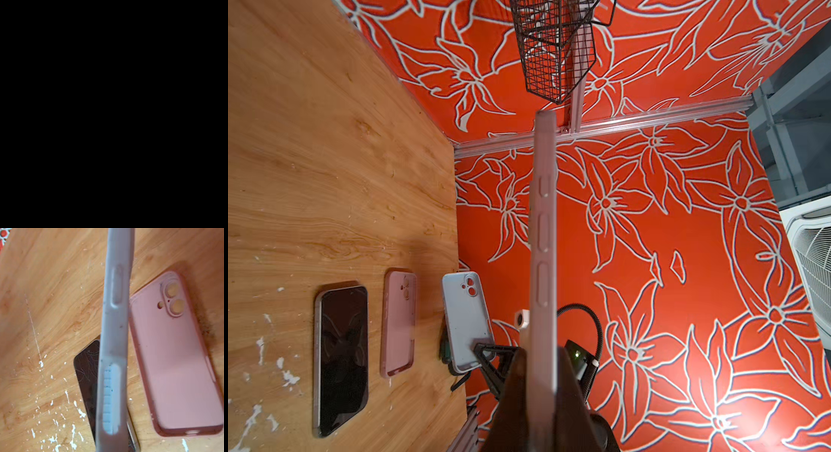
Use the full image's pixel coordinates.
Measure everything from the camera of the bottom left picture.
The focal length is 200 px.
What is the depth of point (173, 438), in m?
0.205
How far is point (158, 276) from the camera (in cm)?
22.1
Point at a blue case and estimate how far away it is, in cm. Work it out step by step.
Location: (115, 313)
Edges: (98, 363), (127, 363)
Size in pixels = 127 − 98 = 29 px
Real size ≈ 1.0 cm
Depth = focal length × real size ÷ size in pixels = 200 × 1.0 ÷ 29 = 6.9 cm
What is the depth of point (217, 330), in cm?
17.7
